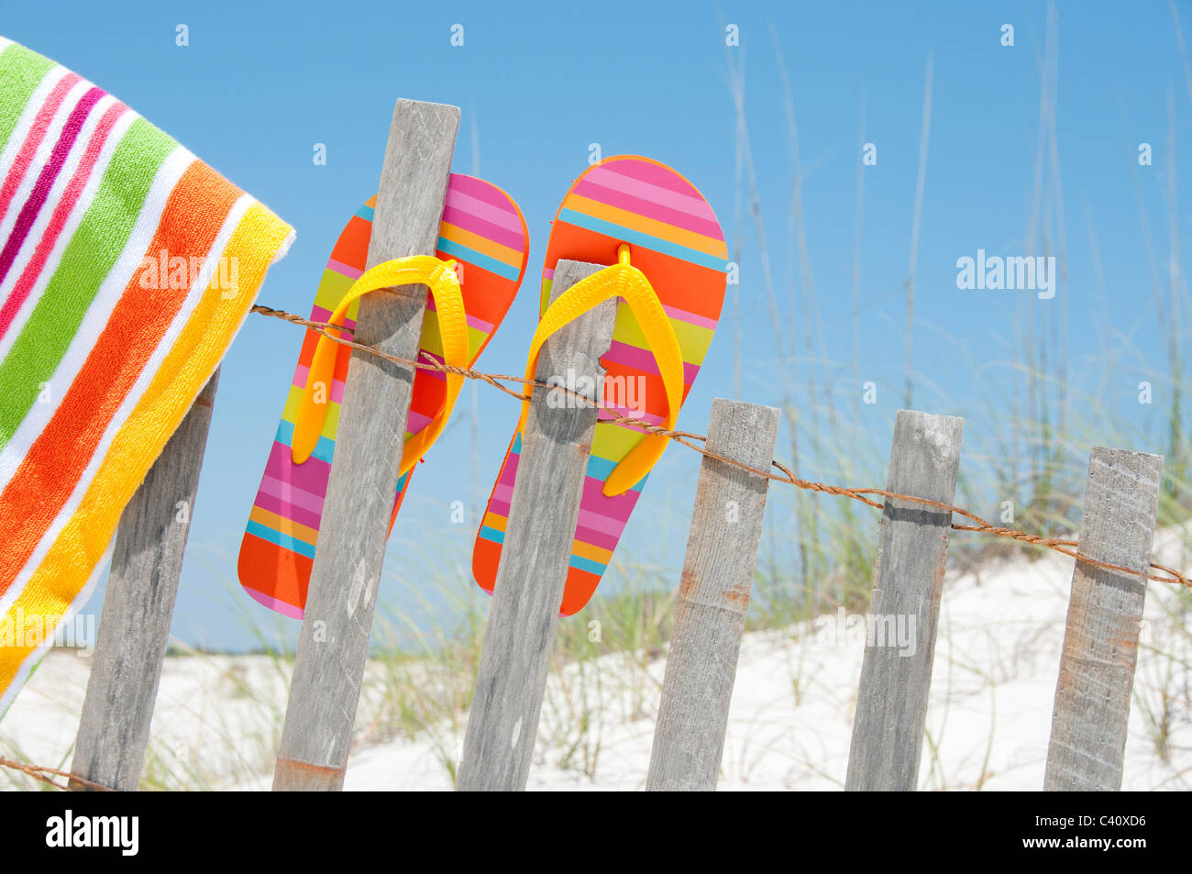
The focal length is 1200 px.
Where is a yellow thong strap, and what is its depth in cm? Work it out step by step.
Location: (655, 337)
Opposite edges: (604, 267), (645, 472)
Size in the image = sqrt((645 - 604)^2 + (472 - 267)^2) = 209 px
Real size: about 10.9 cm
Depth = focal length * real size / size in the image = 1200 * 10.9 / 209 = 62.6 cm
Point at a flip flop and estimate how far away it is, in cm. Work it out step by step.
Location: (640, 353)
Opposite edges: (561, 611), (666, 167)
Size in the image = sqrt((666 - 561)^2 + (611 - 167)^2) = 456 px
Real size: about 25.0 cm
Depth = focal length * real size / size in the image = 1200 * 25.0 / 456 = 65.8 cm
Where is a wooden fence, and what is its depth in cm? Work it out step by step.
Location: (547, 568)
Opposite edges: (122, 526), (1140, 610)
Size in the image = sqrt((1140 - 122)^2 + (610 - 526)^2) = 1021 px
Real size: about 53.0 cm
Depth = focal length * real size / size in the image = 1200 * 53.0 / 1021 = 62.3 cm
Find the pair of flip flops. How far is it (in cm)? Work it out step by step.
Location: (492, 271)
Opposite edges: (242, 543), (714, 217)
Size in the image = sqrt((714 - 242)^2 + (543 - 217)^2) = 574 px
Real size: about 31.5 cm
Depth = focal length * real size / size in the image = 1200 * 31.5 / 574 = 65.9 cm
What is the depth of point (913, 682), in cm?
62.4
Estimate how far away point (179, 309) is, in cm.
62.2
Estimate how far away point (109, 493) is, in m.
0.62
